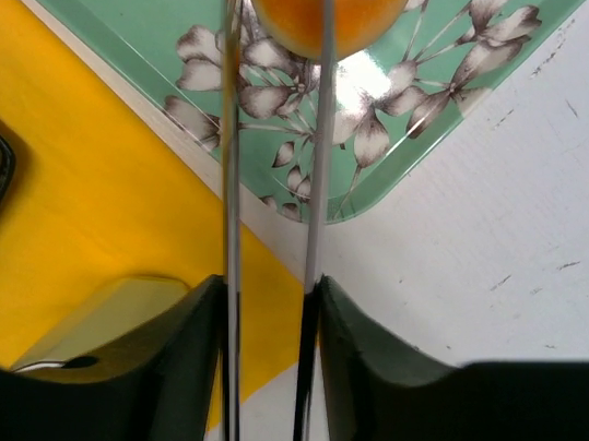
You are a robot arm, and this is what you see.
distance camera the spot at pixel <104, 42>
I need it in cm. A rough figure will do. About 23cm
Please report the distance between the lens and the spot at pixel <360, 46>. I need it in cm. A rough figure will do. About 20cm
How far is the spot at pixel <387, 300> from the spot at pixel <360, 46>? I need it in cm. A rough figure will do. About 16cm
How far into the scene is the spot at pixel <199, 178>, counting from the camera? I need it in cm. A rough figure will do. About 25cm
Need depth of the spot at pixel <381, 349> from the camera. I need it in cm. A rough figure will do. About 8cm
Find the real distance, not the image one, between the spot at pixel <199, 178> and the spot at pixel <381, 349>. I need it in cm. A rough figure will do. About 19cm
